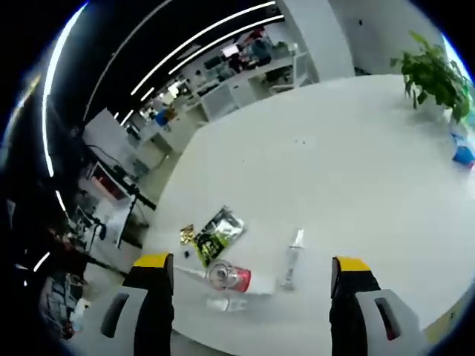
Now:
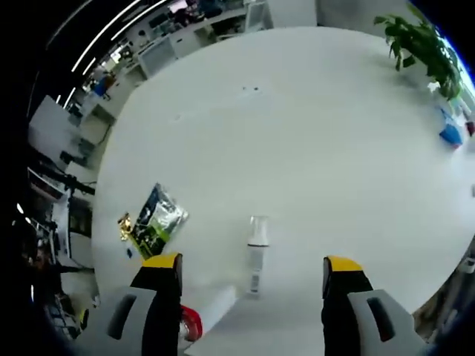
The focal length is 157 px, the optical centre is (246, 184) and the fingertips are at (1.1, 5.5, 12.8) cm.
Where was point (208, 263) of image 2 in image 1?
[257, 262]
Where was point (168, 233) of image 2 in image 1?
[228, 241]
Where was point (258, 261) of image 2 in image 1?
[294, 260]
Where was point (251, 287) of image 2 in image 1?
[286, 277]
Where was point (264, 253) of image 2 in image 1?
[299, 254]
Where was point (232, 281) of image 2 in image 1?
[274, 276]
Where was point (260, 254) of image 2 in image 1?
[296, 255]
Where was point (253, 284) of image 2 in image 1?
[288, 275]
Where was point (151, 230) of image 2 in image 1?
[214, 238]
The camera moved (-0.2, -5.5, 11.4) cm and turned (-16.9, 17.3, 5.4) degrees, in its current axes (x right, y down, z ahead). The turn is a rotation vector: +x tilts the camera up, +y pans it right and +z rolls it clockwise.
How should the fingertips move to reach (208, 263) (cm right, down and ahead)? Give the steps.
Same point in image 1: (257, 262)
Lens distortion: noticeable, but triangulation still works here
With the camera's turn undone = (257, 262) rotated by (16.9, -17.3, -5.4) degrees = (215, 212)
Parallax in y = 212 - 263 = -51 px
Pixels from centre = 212 - 184 = 28 px
Depth = (focal length * move down - pixels from centre * move ahead) / parallax = (157 * (-5.5) - 28 * 11.4) / (-51) = (-863.5 - 319.2) / (-51) = -1182.7 / (-51) = 23.2 cm
Right of the camera ~ -6.3 cm
Down from the camera ~ 13.3 cm
Offset = (right, down, depth) - fingertips = (-6.3, 13.3, 23.2) - (1.1, 5.5, 12.8) = (-7.4, 7.8, 10.4) cm
Would the fingertips close on that exact spot? no
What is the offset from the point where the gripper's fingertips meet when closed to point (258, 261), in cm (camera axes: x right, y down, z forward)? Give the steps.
Same point in image 1: (294, 260)
Lens distortion: noticeable, but triangulation still works here
With the camera's turn undone = (294, 260) rotated by (16.9, -17.3, -5.4) degrees = (247, 204)
Parallax in y = 204 - 261 = -57 px
Pixels from centre = 204 - 184 = 20 px
Depth = (focal length * move down - pixels from centre * move ahead) / parallax = (157 * (-5.5) - 20 * 11.4) / (-57) = (-863.5 - 228) / (-57) = -1091.5 / (-57) = 19.1 cm
Right of the camera ~ 1.6 cm
Down from the camera ~ 10.3 cm
Offset = (right, down, depth) - fingertips = (1.6, 10.3, 19.1) - (1.1, 5.5, 12.8) = (0.5, 4.8, 6.3) cm
Would the fingertips close on that exact spot? no
